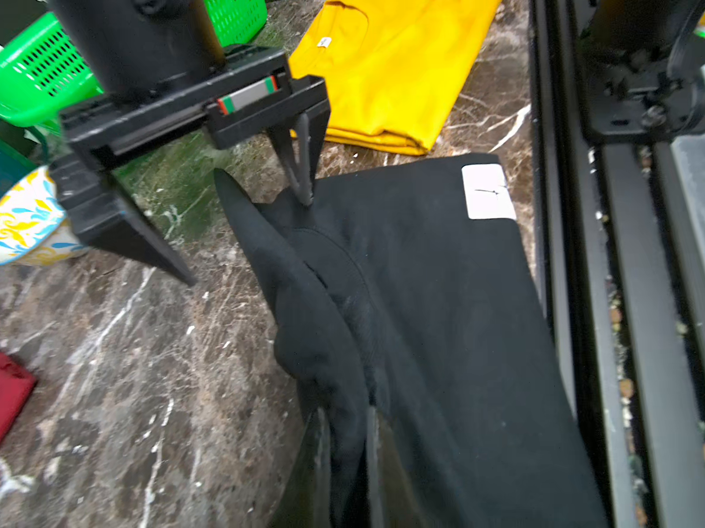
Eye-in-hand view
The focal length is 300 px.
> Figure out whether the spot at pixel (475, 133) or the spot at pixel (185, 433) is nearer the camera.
the spot at pixel (185, 433)
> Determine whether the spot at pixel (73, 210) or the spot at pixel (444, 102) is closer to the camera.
the spot at pixel (73, 210)
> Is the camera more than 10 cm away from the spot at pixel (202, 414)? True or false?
true
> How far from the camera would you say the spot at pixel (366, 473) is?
6.9 cm
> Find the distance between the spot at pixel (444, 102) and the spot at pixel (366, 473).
28.4 cm
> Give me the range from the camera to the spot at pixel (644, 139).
21.4 cm
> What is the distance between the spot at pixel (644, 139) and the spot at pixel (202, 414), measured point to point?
37.2 cm
